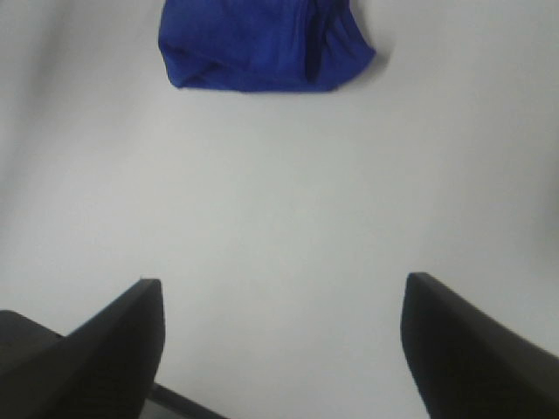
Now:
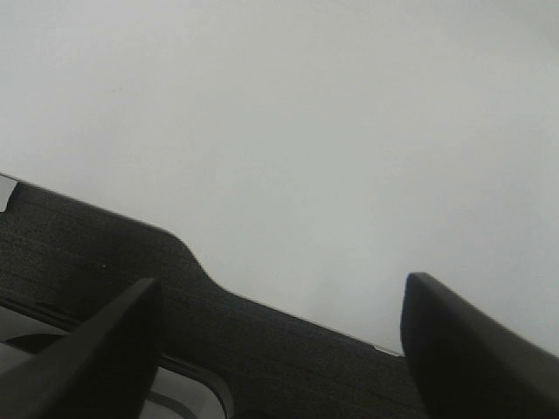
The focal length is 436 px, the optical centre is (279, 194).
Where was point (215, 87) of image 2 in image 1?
[312, 327]
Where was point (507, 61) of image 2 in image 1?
out of view
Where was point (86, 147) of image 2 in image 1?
[217, 373]
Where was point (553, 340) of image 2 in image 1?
out of view
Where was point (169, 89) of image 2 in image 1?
[274, 326]
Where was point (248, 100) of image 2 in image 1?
[340, 341]
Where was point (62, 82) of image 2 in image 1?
[194, 316]
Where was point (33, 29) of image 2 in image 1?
[167, 268]
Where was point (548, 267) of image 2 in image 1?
out of view
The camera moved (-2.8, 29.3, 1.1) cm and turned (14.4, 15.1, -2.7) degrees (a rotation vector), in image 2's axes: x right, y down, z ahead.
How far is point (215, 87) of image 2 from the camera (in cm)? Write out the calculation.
Match in image 1: (312, 327)
Lens distortion: small
With the camera's turn undone = (312, 327) rotated by (-14.4, -15.1, 2.7) degrees = (182, 463)
Disparity in y = 463 − 87 = 376 px
Pixels from centre = 463 − 194 = 269 px
Depth = (focal length × move down − pixels from centre × move ahead) / disparity = (436 × 29.3 − 269 × 1.1) / 376 = (12774.8 − 295.9) / 376 = 12478.9 / 376 = 33.2 cm
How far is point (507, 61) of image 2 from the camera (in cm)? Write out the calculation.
Match in image 1: out of view, so can't triangulate
Estimated depth ≈ 34.1 cm
